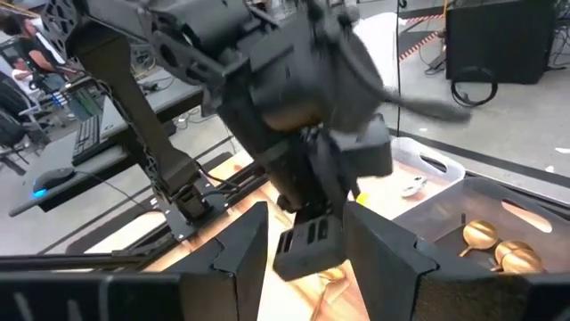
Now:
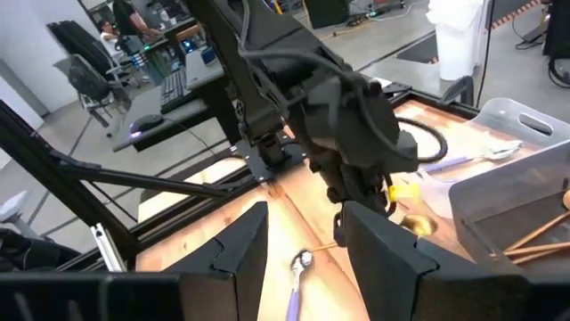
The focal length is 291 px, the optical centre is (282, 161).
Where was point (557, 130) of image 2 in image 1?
[450, 169]
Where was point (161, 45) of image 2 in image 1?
[86, 82]
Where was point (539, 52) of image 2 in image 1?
[443, 76]
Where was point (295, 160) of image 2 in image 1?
[217, 212]
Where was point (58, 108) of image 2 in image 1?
out of view
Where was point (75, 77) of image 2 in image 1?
out of view
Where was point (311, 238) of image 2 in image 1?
hidden
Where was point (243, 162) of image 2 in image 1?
[163, 218]
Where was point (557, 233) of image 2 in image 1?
hidden
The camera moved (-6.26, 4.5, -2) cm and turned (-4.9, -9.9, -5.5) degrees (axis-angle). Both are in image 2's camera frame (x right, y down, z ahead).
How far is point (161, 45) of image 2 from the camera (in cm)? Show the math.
Same point in image 1: (86, 82)
Lens distortion: small
Corrected for the turn = (86, 82) rotated by (4.9, 9.9, 5.5) degrees = (156, 48)
Parallax in x = 156 - 161 = -5 px, too small to triangulate
Depth ≈ 363.1 cm
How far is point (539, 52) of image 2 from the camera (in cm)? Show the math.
Same point in image 1: (443, 76)
Lens distortion: small
Corrected for the turn = (443, 76) rotated by (4.9, 9.9, 5.5) degrees = (533, 56)
Parallax in x = 533 - 539 = -6 px, too small to triangulate
Depth ≈ 212.4 cm
